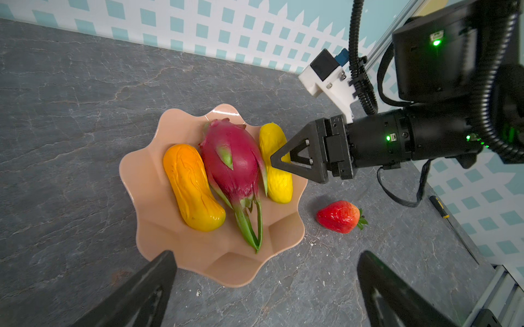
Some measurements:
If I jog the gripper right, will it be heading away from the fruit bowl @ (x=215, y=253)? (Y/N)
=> Y
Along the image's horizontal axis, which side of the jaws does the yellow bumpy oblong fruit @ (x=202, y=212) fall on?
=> left
